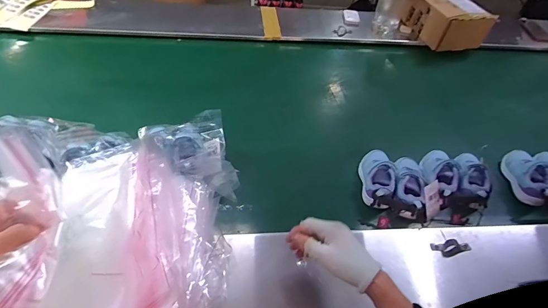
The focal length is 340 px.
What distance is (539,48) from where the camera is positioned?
1.59 metres

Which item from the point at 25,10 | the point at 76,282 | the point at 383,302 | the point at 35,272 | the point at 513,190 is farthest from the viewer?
the point at 25,10

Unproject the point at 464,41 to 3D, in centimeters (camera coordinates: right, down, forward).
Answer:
(80.6, -47.9, 143.1)

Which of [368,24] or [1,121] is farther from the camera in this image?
[368,24]

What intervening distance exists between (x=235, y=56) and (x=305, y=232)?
782mm

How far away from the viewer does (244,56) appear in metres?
1.14

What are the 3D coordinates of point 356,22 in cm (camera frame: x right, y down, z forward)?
(31.8, -50.7, 130.1)

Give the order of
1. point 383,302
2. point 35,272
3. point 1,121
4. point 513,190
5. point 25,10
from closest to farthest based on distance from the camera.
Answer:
1. point 35,272
2. point 383,302
3. point 1,121
4. point 513,190
5. point 25,10

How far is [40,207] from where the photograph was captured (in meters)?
0.36

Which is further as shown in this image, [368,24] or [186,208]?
[368,24]

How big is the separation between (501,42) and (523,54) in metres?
0.22

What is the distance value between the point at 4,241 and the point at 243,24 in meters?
1.04

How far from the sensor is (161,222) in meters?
0.40

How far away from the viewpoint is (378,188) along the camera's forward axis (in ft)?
2.27

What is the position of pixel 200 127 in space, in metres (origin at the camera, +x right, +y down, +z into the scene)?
(-0.164, -0.059, 0.753)

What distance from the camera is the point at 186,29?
45.83 inches

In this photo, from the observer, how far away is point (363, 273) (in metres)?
0.47

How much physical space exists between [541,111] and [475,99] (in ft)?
0.73

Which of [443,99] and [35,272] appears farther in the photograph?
[443,99]

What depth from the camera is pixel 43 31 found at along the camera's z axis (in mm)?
1074

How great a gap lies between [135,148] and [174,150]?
180 millimetres

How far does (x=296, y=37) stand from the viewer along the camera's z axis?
4.058ft

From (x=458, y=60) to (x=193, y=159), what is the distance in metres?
1.24
